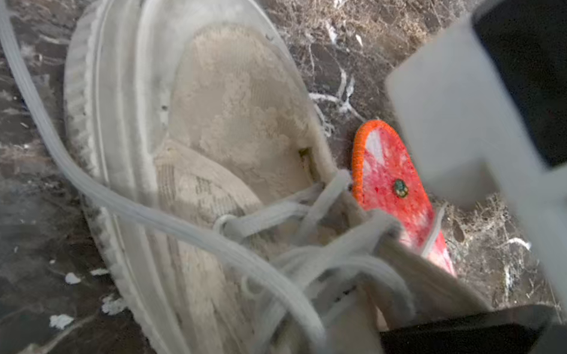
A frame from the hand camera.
the surface at (63, 63) / the surface at (369, 80) distance	20.4 centimetres.
true distance the surface at (41, 11) to the surface at (92, 263)	9.2 centimetres.
viewer distance to the surface at (369, 80)	29.4 centimetres.
